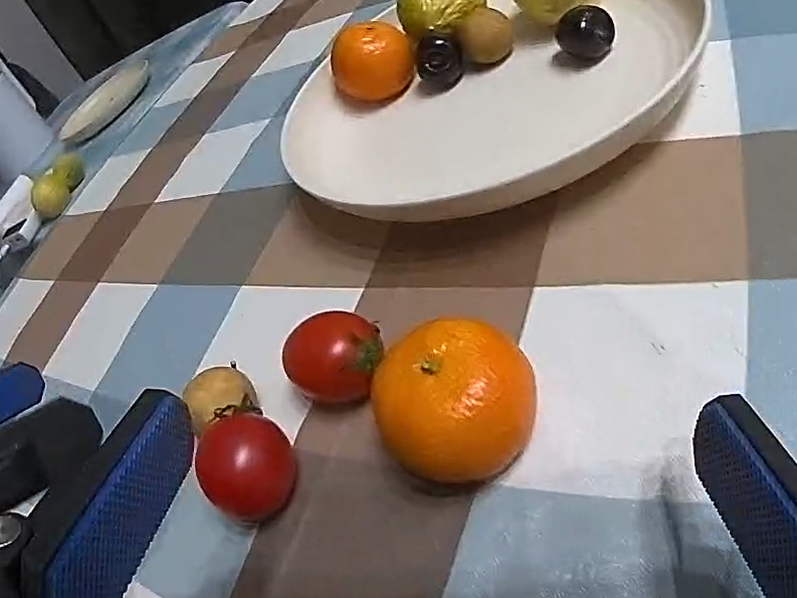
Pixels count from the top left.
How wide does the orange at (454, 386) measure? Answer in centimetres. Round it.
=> 4 centimetres
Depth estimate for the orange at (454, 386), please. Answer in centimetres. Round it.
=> 14 centimetres
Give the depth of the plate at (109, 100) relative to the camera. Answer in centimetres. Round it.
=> 92 centimetres
